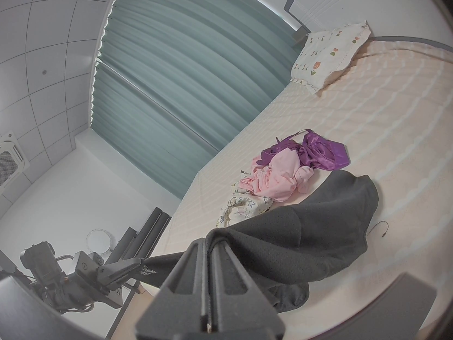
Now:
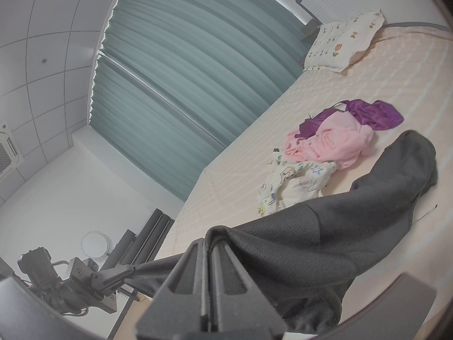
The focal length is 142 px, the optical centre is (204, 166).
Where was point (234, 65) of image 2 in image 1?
[225, 73]
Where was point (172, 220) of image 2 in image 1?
[170, 218]
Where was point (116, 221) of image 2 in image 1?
[118, 220]
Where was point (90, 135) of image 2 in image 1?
[92, 138]
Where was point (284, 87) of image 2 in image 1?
[273, 95]
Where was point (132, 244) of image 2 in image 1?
[133, 240]
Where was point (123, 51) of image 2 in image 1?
[119, 59]
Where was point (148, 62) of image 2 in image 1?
[144, 71]
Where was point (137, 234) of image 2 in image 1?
[138, 231]
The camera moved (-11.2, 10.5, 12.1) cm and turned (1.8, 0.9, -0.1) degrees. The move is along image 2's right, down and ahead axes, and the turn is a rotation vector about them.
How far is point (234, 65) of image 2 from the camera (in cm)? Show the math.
In image 1: (225, 73)
Lens distortion: too large to triangulate
Estimated depth ≈ 131.2 cm
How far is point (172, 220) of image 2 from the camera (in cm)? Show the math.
In image 1: (170, 218)
Lens distortion: small
Corrected for the turn = (170, 218) rotated by (-1.8, -0.9, 0.1) degrees = (167, 223)
Disparity in x = 167 - 172 = -5 px, too small to triangulate
Estimated depth ≈ 268.9 cm
